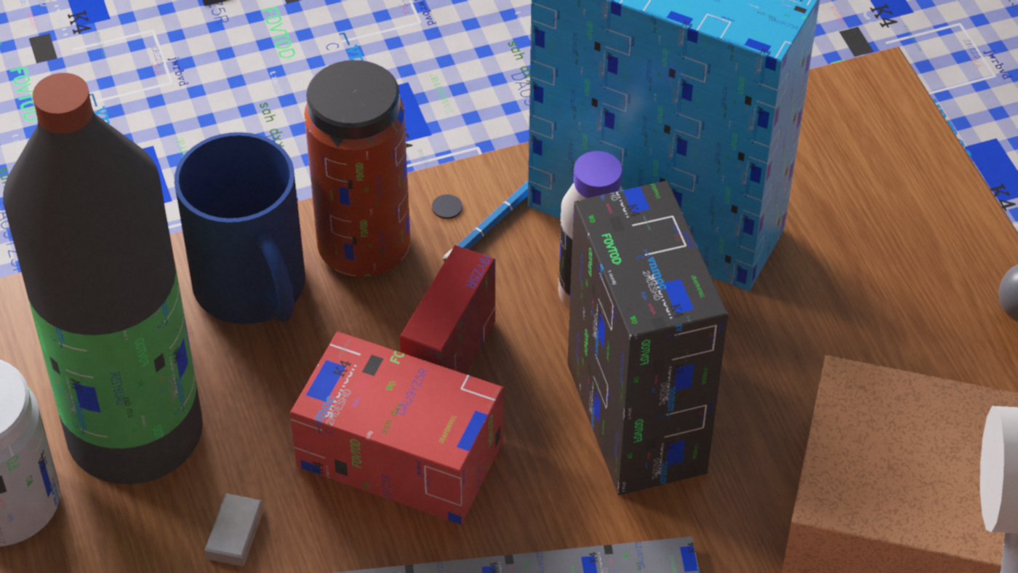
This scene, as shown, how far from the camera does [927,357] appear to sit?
4.849 ft

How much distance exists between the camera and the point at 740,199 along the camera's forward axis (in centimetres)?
144.7

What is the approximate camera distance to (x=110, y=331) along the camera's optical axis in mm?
1292

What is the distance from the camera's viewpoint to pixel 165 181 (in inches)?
108.21

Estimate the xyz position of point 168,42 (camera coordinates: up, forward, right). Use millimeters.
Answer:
(316, 2898, -441)

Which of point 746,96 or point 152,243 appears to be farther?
point 746,96

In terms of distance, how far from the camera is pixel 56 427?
144.0cm

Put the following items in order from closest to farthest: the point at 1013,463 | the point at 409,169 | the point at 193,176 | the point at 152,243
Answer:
the point at 1013,463, the point at 152,243, the point at 193,176, the point at 409,169

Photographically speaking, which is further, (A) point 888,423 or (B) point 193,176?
(B) point 193,176

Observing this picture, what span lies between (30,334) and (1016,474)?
73.0 cm

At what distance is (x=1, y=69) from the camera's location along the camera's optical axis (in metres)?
2.866

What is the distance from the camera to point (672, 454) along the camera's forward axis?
54.72 inches

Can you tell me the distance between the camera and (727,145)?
4.641 ft

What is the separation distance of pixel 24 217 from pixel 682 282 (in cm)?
37.6

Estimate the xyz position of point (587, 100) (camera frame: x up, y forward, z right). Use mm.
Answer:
(120, 1447, 51)

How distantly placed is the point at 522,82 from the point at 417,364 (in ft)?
4.896

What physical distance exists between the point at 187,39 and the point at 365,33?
23.0 cm
